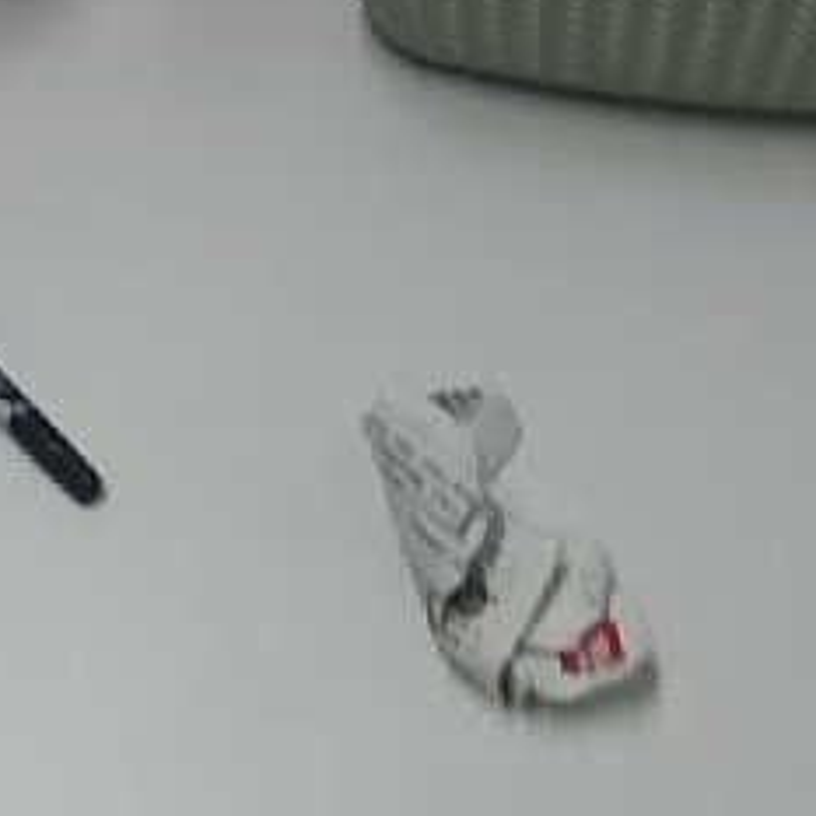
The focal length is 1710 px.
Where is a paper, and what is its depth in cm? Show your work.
Location: (534, 621)
Edges: (389, 390), (584, 698)
Apparent size = √((584 - 389)² + (698 - 390)²) = 365 px
Physical size ≈ 7.8 cm
Depth = focal length × physical size / apparent size = 1710 × 7.8 / 365 = 36.5 cm
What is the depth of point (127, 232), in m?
0.437
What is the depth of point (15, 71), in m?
0.465
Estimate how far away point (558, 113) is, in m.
0.451
